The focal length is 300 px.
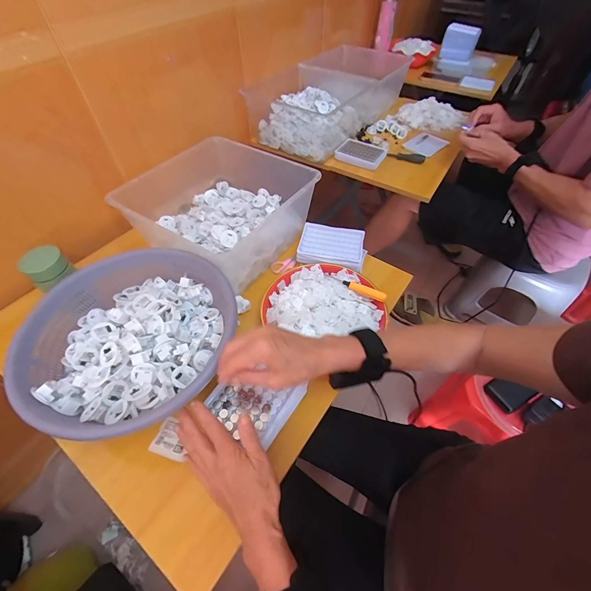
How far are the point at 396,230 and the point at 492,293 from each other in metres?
0.365

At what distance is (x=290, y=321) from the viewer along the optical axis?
0.502m

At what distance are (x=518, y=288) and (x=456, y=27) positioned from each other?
3.303 ft

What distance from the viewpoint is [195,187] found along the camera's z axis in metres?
0.758

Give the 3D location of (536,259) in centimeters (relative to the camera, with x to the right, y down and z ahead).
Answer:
(65.3, -9.8, 81.3)

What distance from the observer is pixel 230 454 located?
32.9 cm

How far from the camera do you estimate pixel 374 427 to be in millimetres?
534

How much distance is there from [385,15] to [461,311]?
109.4 centimetres

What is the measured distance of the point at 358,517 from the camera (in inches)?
18.74

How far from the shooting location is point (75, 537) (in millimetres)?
775

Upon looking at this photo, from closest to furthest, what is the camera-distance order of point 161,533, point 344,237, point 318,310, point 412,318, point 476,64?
point 161,533
point 318,310
point 344,237
point 412,318
point 476,64

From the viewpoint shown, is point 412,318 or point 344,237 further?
point 412,318

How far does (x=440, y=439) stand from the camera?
1.676ft

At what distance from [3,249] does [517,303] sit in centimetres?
129.7

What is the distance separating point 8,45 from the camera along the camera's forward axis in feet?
1.435

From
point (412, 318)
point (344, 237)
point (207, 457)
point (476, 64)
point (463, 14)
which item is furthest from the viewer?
point (463, 14)

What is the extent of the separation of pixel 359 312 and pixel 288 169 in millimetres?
337

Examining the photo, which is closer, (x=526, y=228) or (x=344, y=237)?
(x=344, y=237)

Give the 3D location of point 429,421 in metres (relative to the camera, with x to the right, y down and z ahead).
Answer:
(0.369, 0.346, 0.823)

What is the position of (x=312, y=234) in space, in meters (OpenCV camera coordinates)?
(0.037, -0.130, 0.638)

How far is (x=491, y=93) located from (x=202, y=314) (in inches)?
54.89

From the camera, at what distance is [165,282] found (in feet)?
1.642

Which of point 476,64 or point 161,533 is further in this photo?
point 476,64
